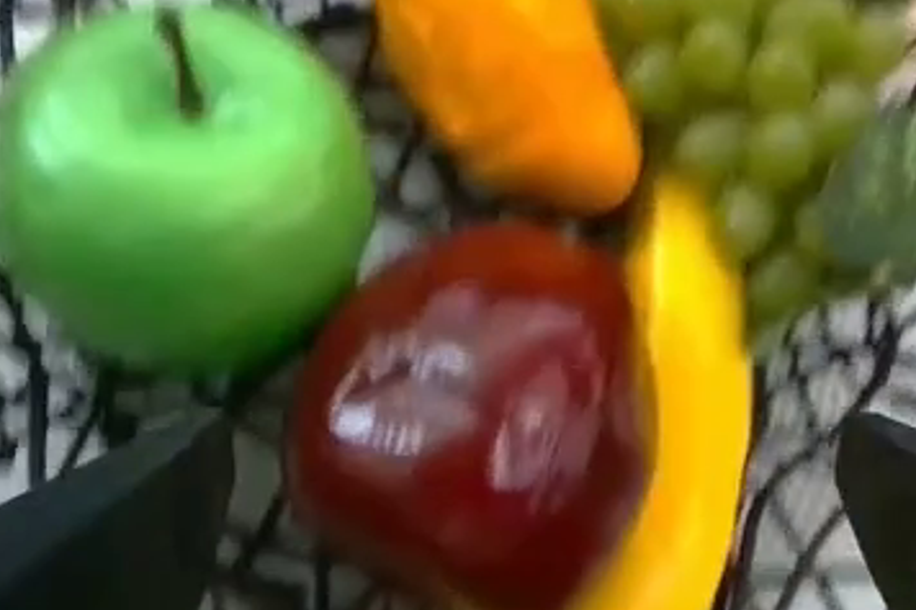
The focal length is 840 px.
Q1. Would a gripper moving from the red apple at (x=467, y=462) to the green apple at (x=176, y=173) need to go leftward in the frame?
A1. yes

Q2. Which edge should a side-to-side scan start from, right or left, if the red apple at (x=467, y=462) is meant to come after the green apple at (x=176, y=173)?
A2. left

